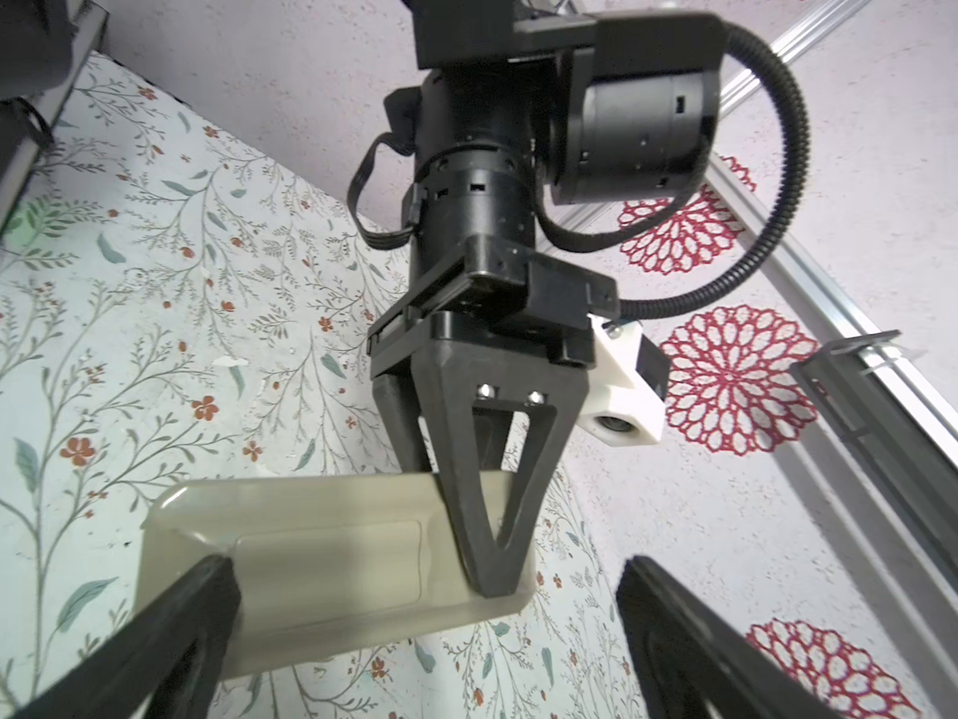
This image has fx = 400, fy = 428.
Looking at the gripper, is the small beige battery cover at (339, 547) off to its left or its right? Left
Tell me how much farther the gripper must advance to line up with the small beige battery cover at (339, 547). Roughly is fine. 2 cm
